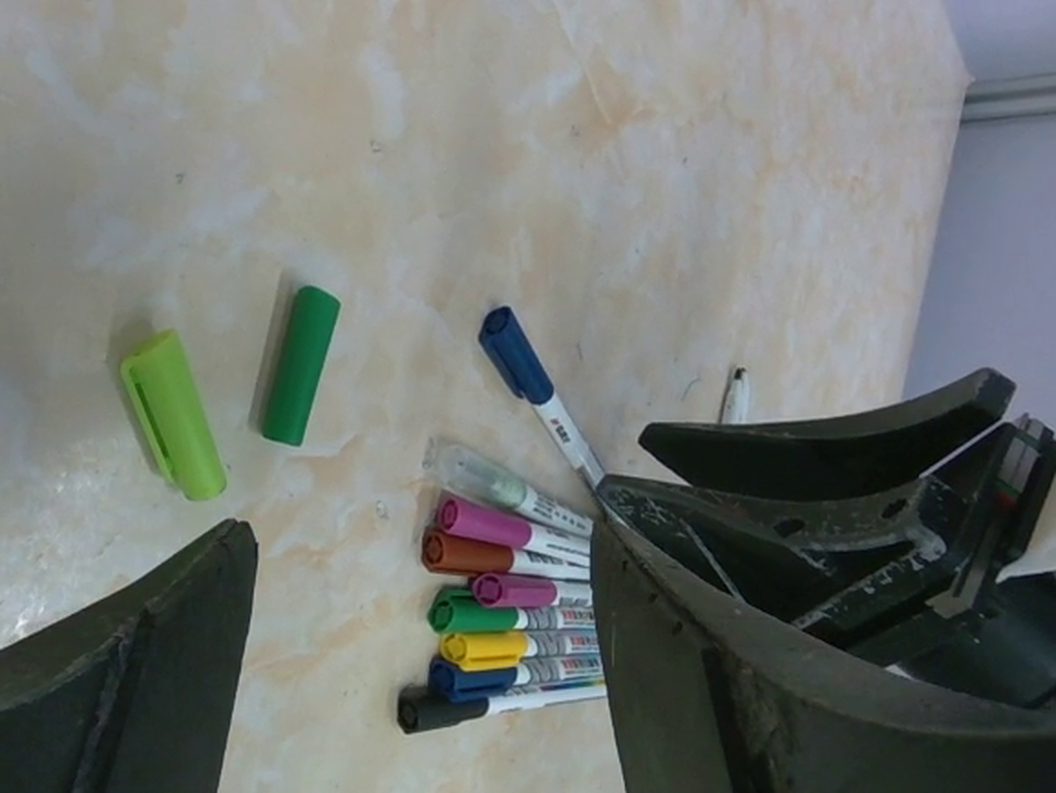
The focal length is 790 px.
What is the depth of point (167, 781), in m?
0.10
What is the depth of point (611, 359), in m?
0.33
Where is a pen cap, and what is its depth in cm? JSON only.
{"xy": [158, 373], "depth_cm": 17.9}
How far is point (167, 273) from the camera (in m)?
0.19
